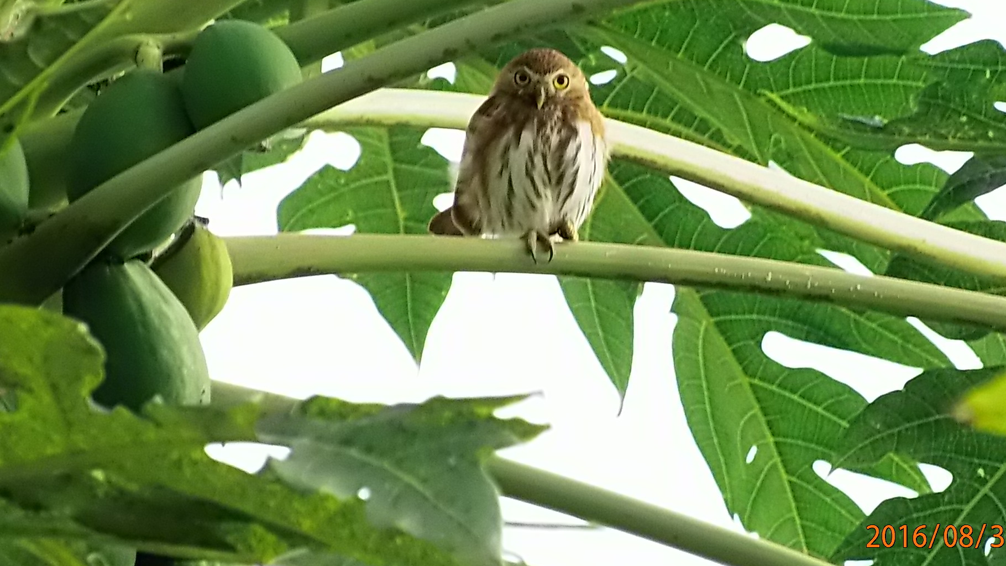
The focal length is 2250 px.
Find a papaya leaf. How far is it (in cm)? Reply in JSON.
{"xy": [408, 466], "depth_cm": 130.5}
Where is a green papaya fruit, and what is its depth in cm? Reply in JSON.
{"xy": [129, 143], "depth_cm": 163.4}
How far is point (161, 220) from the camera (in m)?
1.643
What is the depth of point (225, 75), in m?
1.639
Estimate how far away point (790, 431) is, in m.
2.395
